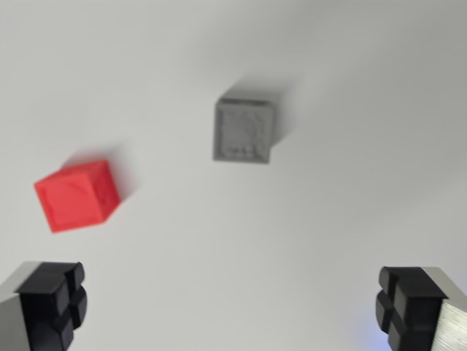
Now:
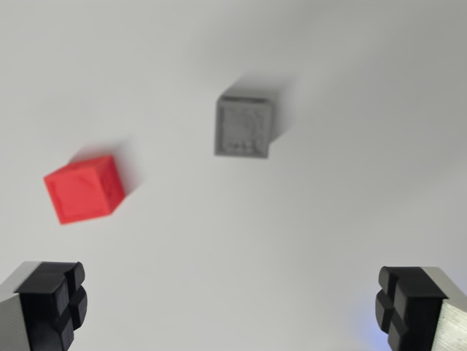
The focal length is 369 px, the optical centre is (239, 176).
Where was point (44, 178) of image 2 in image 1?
[35, 184]
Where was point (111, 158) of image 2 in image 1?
[105, 163]
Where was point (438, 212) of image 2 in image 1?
[445, 218]
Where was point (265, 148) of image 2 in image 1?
[267, 152]
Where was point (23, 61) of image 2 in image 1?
[13, 62]
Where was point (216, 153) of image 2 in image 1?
[215, 158]
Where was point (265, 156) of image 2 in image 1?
[267, 161]
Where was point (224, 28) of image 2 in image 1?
[223, 28]
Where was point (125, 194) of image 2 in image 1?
[120, 200]
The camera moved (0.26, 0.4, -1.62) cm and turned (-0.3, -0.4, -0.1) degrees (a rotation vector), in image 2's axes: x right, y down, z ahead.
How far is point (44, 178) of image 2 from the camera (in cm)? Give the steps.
Match in image 1: (35, 184)
Lens distortion: small
Without the rotation = (35, 184) rotated by (0.3, 0.4, 0.1) degrees = (38, 182)
Disparity in x = 38 − 44 = -6 px, too small to triangulate
Depth by eye ≈ 37.6 cm
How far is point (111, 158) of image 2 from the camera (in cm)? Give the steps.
Match in image 1: (105, 163)
Lens distortion: small
Without the rotation = (105, 163) rotated by (0.3, 0.4, 0.1) degrees = (108, 161)
Disparity in x = 108 − 111 = -3 px, too small to triangulate
Depth by eye ≈ 41.6 cm
